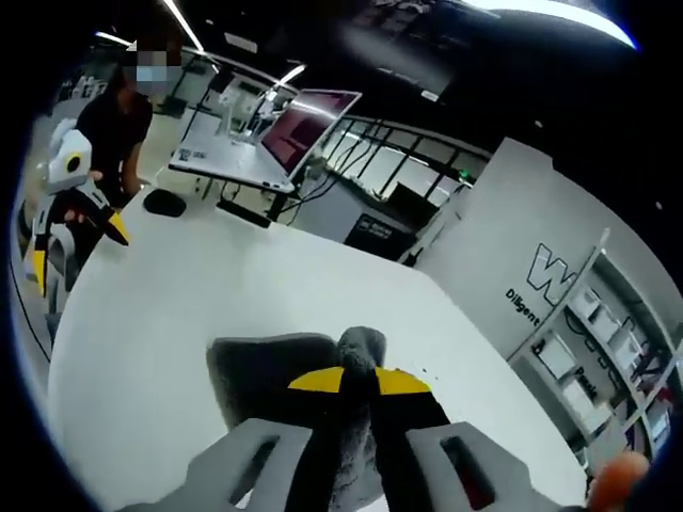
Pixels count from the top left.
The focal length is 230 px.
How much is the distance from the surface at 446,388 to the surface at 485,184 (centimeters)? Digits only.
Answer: 269.6
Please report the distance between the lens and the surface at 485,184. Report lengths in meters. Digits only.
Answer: 2.306
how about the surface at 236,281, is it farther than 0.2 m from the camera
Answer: Yes.
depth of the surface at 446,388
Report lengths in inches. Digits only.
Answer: 15.4
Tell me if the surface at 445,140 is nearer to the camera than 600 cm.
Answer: Yes.
